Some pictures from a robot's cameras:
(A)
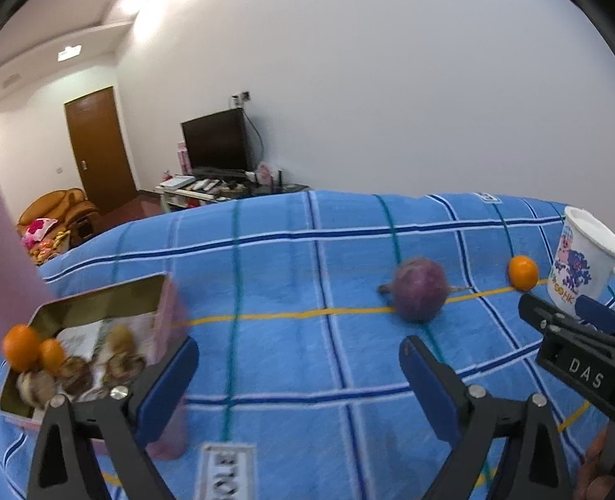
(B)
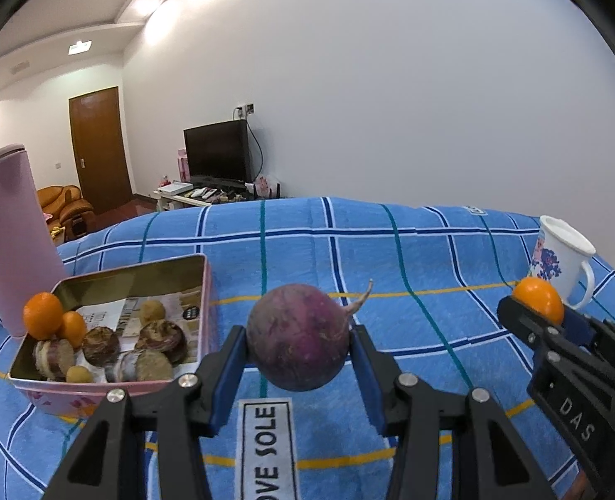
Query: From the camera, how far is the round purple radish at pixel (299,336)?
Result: About 97 mm.
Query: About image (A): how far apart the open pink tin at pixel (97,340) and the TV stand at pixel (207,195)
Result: Close to 1556 mm.
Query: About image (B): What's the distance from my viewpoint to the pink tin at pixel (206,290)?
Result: About 194 mm.
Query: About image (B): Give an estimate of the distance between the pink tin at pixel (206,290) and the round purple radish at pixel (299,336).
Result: 126 mm or so.
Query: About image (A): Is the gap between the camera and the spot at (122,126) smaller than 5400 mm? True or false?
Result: True.
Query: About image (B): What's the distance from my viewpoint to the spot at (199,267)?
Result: Roughly 246 mm.
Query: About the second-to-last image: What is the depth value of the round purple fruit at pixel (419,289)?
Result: Roughly 183 mm.
